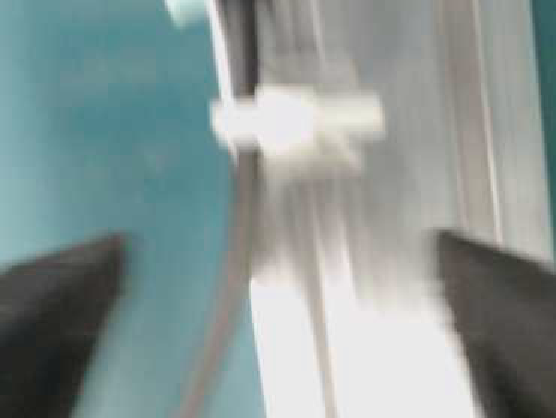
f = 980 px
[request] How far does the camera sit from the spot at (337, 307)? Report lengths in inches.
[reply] About 8 inches.
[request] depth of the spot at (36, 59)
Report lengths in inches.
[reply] About 8 inches.
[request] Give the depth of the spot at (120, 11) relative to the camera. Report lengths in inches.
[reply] About 8 inches.
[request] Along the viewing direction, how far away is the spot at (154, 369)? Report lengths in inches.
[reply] About 9 inches.
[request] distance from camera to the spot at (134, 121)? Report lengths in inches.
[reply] About 8 inches.
